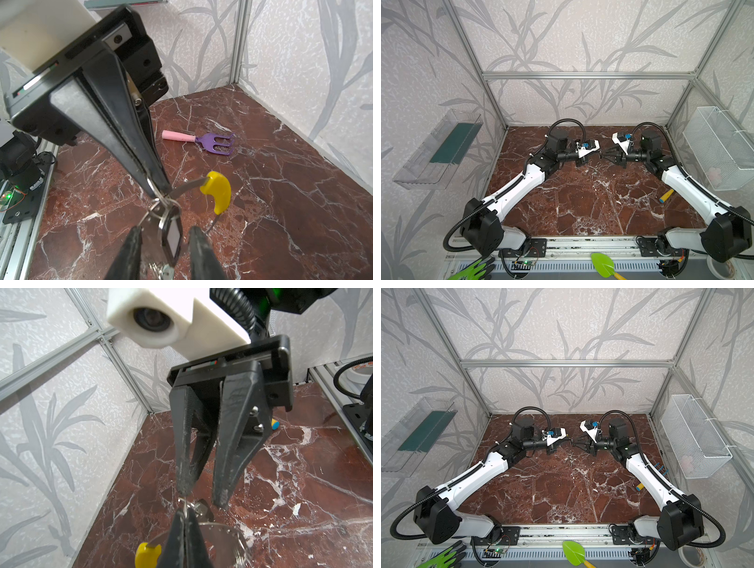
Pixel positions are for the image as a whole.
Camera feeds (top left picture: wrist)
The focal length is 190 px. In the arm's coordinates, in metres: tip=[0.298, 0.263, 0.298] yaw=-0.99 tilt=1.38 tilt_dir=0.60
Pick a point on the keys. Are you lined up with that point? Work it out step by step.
Keys: at (172, 238)
Where the gripper would land if lowered straight down: (161, 234)
Offset right in the image ≈ 0.006 m
Offset up in the image ≈ 0.001 m
Image right, in the arm's axes = (cos(yaw), sin(yaw)) = (cos(-0.99), sin(-0.99)) = (0.549, -0.836)
Image up, in the arm's axes = (-sin(yaw), cos(yaw)) = (0.836, 0.549)
Move = offset right × image right + offset up × image up = 0.006 × (0.549, -0.836) + 0.001 × (0.836, 0.549) = (0.004, -0.004) m
Target = tip + move = (0.298, 0.263) + (0.004, -0.004) = (0.302, 0.259) m
Length of the move = √(0.004² + (-0.004)²) = 0.006 m
Lined up (within 0.02 m)? 0.006 < 0.02, so yes
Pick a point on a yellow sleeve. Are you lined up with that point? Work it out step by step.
Yellow sleeve: at (218, 190)
Where the gripper would land if lowered straight down: (161, 234)
Offset right in the image ≈ 0.040 m
Offset up in the image ≈ 0.038 m
Image right, in the arm's axes = (cos(yaw), sin(yaw)) = (cos(-0.99), sin(-0.99)) = (0.549, -0.836)
Image up, in the arm's axes = (-sin(yaw), cos(yaw)) = (0.836, 0.549)
Move = offset right × image right + offset up × image up = 0.040 × (0.549, -0.836) + 0.038 × (0.836, 0.549) = (0.054, -0.013) m
Target = tip + move = (0.298, 0.263) + (0.054, -0.013) = (0.352, 0.250) m
Length of the move = √(0.054² + (-0.013)²) = 0.056 m
Lined up (within 0.02 m)? 0.056 ≥ 0.02, so no
